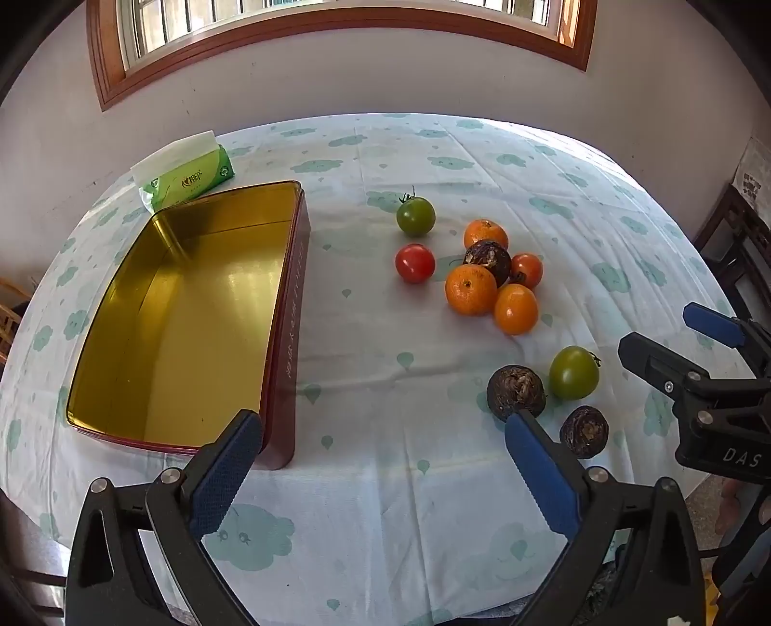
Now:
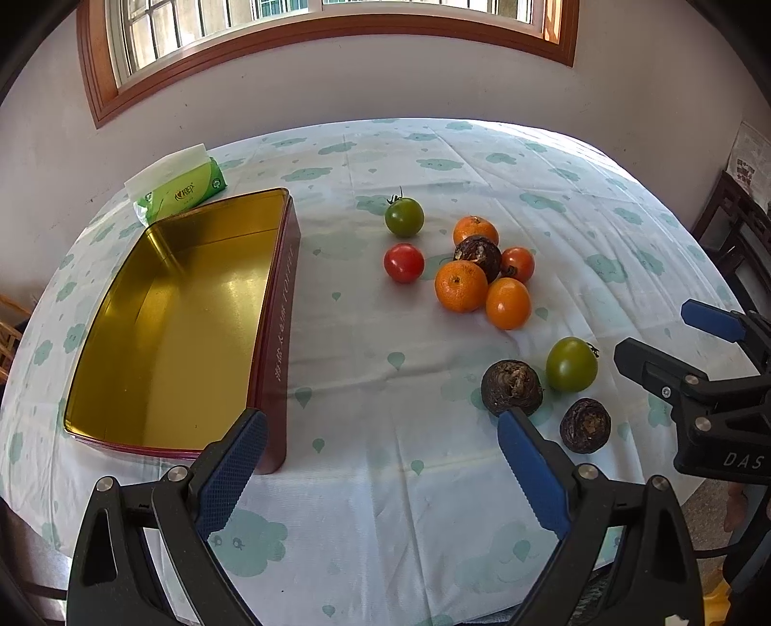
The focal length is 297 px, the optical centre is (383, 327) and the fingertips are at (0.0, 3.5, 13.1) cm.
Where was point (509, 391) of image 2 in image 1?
[515, 396]
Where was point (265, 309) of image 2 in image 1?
[278, 305]
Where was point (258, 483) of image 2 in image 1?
[265, 479]
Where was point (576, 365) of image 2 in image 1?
[578, 374]
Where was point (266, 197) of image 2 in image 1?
[278, 189]
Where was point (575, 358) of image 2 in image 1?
[578, 366]
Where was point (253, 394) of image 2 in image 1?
[266, 390]
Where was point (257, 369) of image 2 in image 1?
[271, 365]
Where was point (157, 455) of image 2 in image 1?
[159, 450]
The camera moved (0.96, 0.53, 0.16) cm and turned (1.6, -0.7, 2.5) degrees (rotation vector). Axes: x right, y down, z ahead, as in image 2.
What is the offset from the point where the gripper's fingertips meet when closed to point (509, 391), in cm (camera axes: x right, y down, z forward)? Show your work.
Same point in image 1: (515, 396)
Lens distortion: too large to triangulate
Depth ≈ 15.6 cm
Right of the camera ≈ 7.2 cm
Down from the camera ≈ 3.7 cm
Offset = (right, down, depth) - fingertips = (7.2, 3.7, 15.6) - (0.0, 3.5, 13.1) = (7.2, 0.2, 2.5) cm
Would closing now pinch that exact spot? no
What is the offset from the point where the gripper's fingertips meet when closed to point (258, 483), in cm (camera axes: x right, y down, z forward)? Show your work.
Same point in image 1: (265, 479)
Lens distortion: too large to triangulate
Depth ≈ 14.8 cm
Right of the camera ≈ -7.5 cm
Down from the camera ≈ 9.3 cm
Offset = (right, down, depth) - fingertips = (-7.5, 9.3, 14.8) - (0.0, 3.5, 13.1) = (-7.5, 5.8, 1.7) cm
Would closing now pinch that exact spot? no
